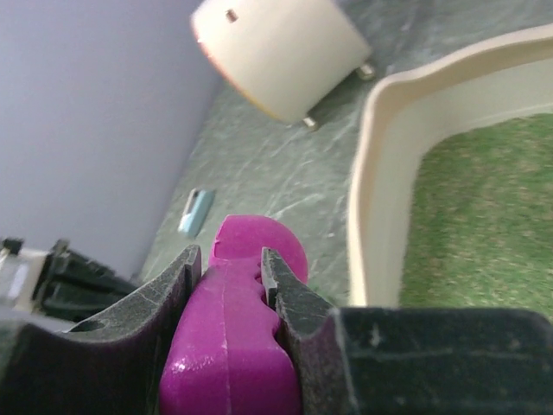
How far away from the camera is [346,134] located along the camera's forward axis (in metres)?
0.62

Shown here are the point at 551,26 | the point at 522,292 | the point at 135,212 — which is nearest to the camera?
the point at 551,26

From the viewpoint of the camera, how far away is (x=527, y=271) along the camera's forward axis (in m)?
0.38

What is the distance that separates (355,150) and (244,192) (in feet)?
0.82

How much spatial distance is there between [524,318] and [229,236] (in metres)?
0.14

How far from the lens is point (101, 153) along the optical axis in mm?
824

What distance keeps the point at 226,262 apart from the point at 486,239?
36.1cm

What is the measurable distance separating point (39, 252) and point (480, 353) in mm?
421

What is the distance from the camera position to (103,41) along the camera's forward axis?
787 mm

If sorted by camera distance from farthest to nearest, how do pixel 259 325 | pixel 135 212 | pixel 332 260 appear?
1. pixel 135 212
2. pixel 332 260
3. pixel 259 325

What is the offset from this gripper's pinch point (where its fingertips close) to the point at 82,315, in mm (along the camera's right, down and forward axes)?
(-187, 95, 230)

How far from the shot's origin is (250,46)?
51.0 cm

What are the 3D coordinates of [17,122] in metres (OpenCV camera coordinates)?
(-0.518, -0.170, 0.707)

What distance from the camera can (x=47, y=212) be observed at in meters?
0.77

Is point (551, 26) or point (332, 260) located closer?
point (551, 26)

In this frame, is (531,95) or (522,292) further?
(531,95)

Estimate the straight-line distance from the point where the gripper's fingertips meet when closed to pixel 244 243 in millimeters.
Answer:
24

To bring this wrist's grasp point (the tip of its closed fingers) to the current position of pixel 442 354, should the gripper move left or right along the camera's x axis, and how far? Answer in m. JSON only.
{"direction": "right", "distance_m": 0.031}

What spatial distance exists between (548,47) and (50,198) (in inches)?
33.39

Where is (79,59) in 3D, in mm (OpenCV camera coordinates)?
(-421, -316, 762)

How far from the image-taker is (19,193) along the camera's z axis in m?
0.73

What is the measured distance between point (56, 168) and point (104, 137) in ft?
0.41

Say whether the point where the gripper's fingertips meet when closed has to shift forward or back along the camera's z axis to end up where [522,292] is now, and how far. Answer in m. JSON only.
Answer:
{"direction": "forward", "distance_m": 0.229}

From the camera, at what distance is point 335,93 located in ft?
2.20

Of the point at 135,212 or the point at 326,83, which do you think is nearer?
the point at 326,83

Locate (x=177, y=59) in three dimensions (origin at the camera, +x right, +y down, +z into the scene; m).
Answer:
(-0.246, -0.367, 0.907)

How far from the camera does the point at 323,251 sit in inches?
22.51
